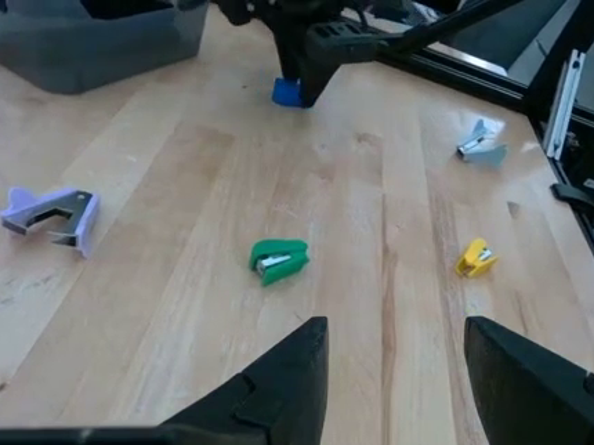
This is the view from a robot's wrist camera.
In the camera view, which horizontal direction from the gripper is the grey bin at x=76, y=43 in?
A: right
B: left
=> B: left
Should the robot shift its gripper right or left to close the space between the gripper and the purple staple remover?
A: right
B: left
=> B: left
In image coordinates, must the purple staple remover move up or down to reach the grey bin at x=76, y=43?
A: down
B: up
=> B: up
